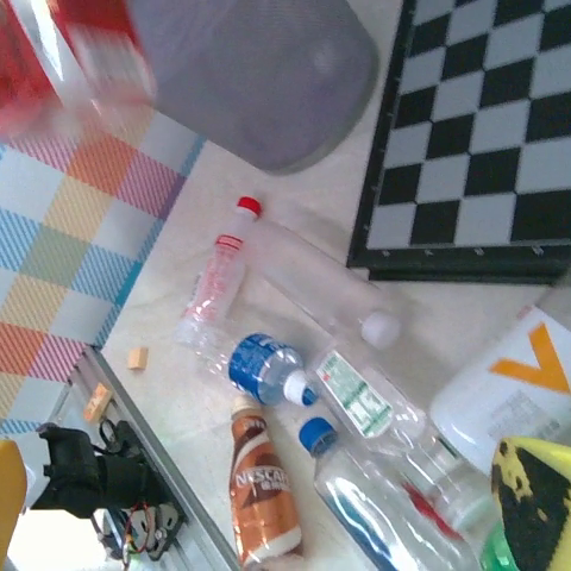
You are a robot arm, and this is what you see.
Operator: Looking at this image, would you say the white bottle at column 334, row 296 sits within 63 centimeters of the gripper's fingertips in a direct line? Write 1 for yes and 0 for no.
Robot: 1
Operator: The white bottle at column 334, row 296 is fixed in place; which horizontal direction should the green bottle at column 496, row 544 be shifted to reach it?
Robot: Left
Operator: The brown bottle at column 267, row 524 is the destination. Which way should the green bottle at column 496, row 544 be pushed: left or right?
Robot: Left
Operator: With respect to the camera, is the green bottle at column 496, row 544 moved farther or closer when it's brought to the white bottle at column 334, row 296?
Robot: Farther
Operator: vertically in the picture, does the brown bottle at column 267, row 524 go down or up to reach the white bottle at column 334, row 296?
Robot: Up
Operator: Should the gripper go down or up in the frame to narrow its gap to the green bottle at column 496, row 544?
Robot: Down
